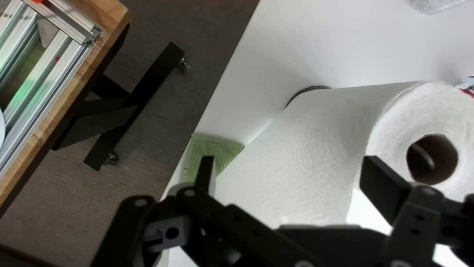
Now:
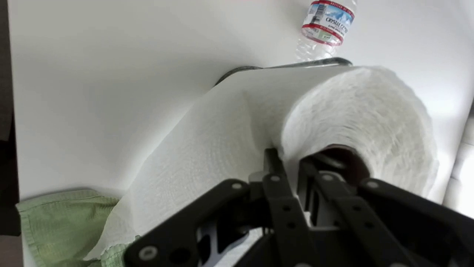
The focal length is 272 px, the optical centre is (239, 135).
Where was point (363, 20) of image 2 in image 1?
out of view
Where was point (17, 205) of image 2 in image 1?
[192, 134]
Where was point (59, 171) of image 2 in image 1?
[229, 121]
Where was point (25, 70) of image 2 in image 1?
[247, 41]
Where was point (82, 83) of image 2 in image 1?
[276, 65]
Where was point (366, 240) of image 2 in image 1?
on the gripper
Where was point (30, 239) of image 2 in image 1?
[187, 163]
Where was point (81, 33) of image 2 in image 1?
[294, 29]
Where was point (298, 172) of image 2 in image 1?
on the gripper
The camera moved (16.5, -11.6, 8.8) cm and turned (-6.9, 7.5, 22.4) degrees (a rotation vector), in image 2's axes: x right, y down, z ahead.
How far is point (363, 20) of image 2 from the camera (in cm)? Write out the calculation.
Same point in image 1: out of view, so can't triangulate
Depth ~ 44.9 cm
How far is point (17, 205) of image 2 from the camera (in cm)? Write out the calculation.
Same point in image 1: (192, 134)
Lens distortion: small
With the camera's turn undone = (192, 134) rotated by (6.9, -7.5, -22.4) degrees = (152, 127)
Parallax in x = 152 - 17 = 135 px
Pixels from centre = 152 - 239 = -87 px
Depth = (focal length * move right - pixels from centre * move ahead) / parallax = (272 * 16.5 - (-87) * 8.8) / 135 = (4488 - (-765.6)) / 135 = 5253.6 / 135 = 38.9 cm
